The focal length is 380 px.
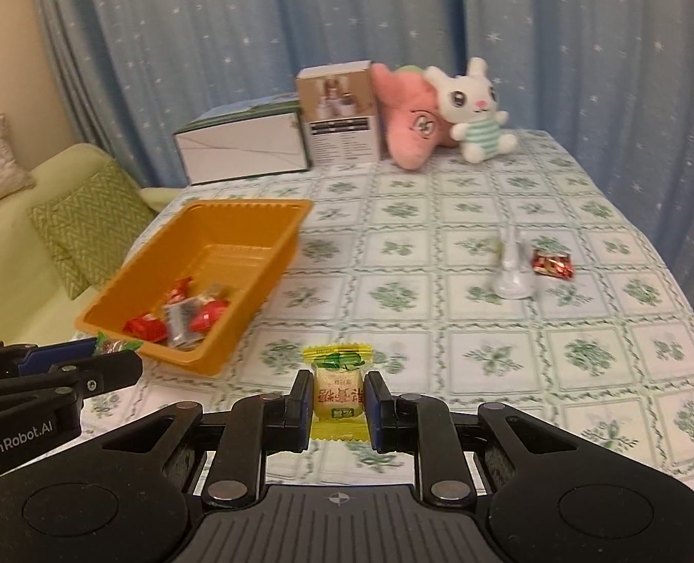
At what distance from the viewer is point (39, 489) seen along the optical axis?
4.3 cm

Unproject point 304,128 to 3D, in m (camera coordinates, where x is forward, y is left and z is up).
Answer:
(0.673, 0.077, 0.288)

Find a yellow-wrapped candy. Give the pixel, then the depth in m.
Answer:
(338, 386), 0.138 m

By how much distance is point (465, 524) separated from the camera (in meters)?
0.048

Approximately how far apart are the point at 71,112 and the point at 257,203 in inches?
57.69

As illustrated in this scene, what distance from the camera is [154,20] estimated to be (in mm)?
927

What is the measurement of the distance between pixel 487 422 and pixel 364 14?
959mm

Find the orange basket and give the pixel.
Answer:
(217, 360)

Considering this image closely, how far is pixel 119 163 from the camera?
1.348m

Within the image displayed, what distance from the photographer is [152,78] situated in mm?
1094

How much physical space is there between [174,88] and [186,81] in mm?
78

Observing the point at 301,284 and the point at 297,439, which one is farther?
the point at 301,284

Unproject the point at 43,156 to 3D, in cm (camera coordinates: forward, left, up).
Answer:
(118.2, 129.4, 54.8)

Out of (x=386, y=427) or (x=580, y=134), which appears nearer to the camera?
(x=386, y=427)

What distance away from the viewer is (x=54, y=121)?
3.949ft

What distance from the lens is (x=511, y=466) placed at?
6.3 cm

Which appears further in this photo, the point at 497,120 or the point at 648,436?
the point at 497,120

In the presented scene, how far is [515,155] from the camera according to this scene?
0.649 meters

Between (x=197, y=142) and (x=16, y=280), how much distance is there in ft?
3.076
